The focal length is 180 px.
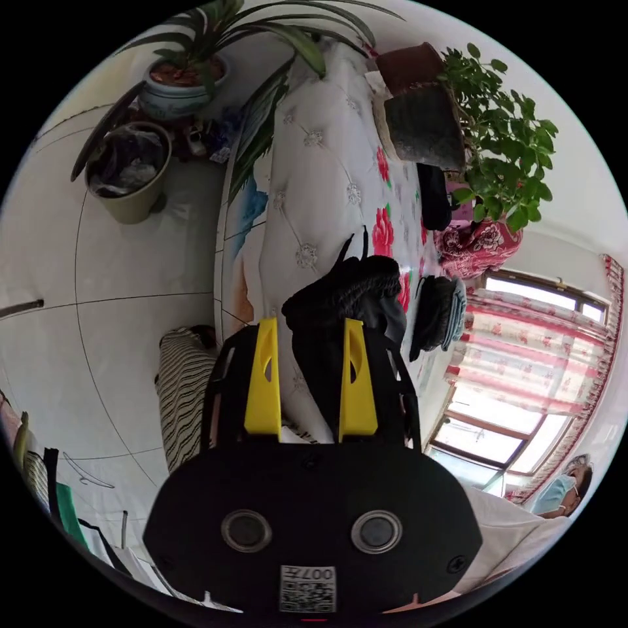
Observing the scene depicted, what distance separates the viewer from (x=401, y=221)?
44.8 centimetres

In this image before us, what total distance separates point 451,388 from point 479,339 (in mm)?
751

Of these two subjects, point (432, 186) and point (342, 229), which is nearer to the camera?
point (342, 229)

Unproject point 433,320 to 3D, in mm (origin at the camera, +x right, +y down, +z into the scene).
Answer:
(522, 3, 719)

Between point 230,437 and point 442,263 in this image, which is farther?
point 442,263

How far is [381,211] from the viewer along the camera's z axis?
0.350 m

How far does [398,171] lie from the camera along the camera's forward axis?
39.1cm

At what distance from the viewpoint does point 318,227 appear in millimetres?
265

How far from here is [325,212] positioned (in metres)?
0.258

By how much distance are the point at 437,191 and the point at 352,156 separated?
564 mm

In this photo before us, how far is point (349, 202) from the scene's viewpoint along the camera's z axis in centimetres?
26.6

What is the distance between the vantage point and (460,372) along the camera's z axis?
1828 millimetres

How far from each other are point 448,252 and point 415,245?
614 mm

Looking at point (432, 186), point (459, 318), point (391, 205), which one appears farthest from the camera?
point (459, 318)

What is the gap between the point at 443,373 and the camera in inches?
79.81

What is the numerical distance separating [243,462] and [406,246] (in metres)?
0.624

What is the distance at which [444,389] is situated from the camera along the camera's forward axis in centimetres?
202.5

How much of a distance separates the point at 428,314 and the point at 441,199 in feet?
1.622

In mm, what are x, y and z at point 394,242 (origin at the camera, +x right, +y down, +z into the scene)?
(209, -206, 437)

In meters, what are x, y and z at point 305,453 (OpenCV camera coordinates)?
(-0.003, 0.042, 0.049)

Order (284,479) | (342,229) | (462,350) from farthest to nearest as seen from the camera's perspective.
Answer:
1. (462,350)
2. (342,229)
3. (284,479)

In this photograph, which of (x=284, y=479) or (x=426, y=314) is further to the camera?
(x=426, y=314)

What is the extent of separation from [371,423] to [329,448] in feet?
0.071
